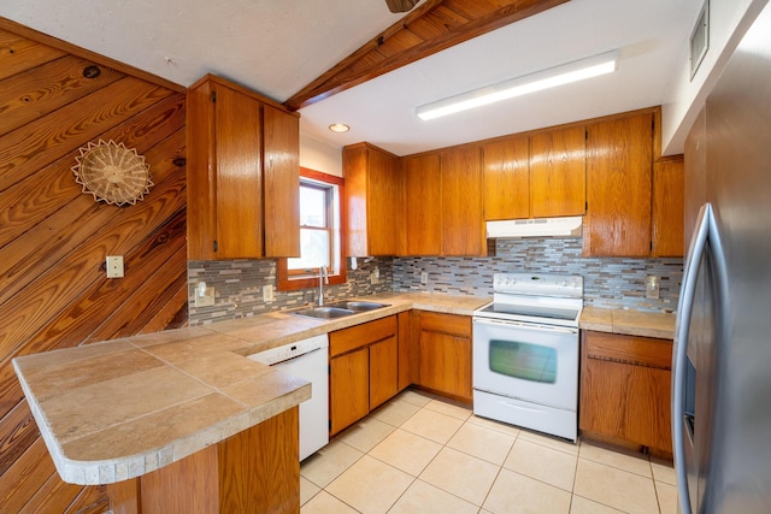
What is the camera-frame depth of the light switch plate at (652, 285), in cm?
233.8
